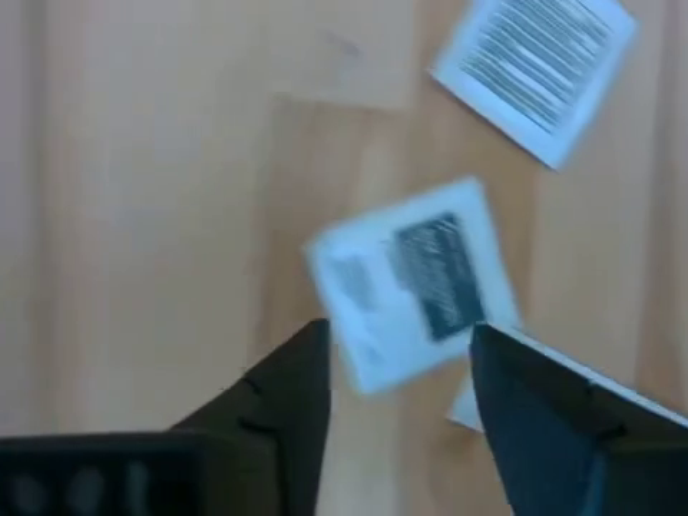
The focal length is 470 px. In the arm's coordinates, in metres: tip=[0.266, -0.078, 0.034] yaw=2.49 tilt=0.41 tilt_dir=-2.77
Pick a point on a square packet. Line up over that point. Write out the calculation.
Square packet: at (413, 280)
Going straight down, the gripper lands at: (376, 325)
Error right in the image: about 0.011 m
Error up in the image: about 0.013 m
Image right, in the arm's axes = (cos(yaw), sin(yaw)) = (cos(2.49), sin(2.49)) = (-0.795, 0.606)
Image up, in the arm's axes = (-sin(yaw), cos(yaw)) = (-0.606, -0.795)
Move = error right * image right + error up * image up = 0.011 * (-0.795, 0.606) + 0.013 * (-0.606, -0.795) = (-0.017, -0.004) m
Target = tip + move = (0.266, -0.078) + (-0.017, -0.004) = (0.249, -0.082) m
Length of the move = sqrt((-0.017)^2 + (-0.004)^2) = 0.017 m
Lined up before the move (within 0.02 m)? 0.017 < 0.02, so yes
